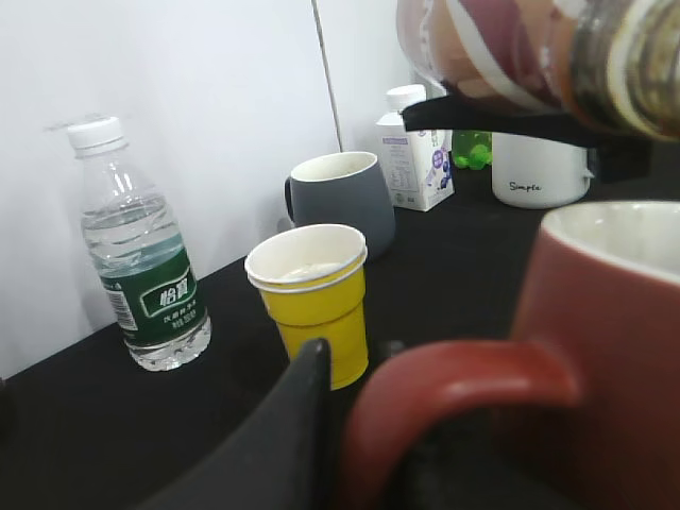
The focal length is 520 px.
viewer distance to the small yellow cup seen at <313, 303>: 29 centimeters
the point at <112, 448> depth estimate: 31 centimeters
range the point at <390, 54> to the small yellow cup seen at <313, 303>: 44 centimeters
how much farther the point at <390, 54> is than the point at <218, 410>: 32 centimeters
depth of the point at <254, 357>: 36 centimeters
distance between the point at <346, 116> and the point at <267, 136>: 12 centimeters
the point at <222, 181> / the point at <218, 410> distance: 24 centimeters
